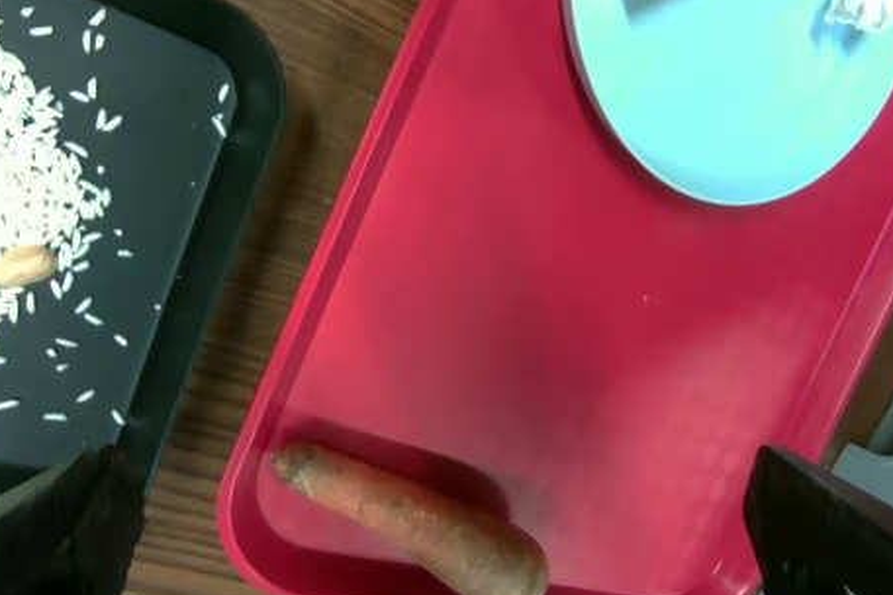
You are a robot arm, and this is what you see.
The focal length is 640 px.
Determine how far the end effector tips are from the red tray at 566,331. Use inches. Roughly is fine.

Around 7 inches

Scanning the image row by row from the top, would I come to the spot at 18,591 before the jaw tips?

No

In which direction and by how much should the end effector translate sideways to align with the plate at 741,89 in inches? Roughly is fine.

Right: 5 inches

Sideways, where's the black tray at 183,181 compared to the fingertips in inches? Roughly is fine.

Left: 3 inches

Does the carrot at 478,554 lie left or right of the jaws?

Right

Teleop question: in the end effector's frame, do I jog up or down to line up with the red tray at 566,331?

Down

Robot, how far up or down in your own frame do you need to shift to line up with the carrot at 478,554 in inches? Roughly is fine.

Down: 6 inches

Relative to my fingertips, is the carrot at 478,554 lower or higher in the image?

Lower

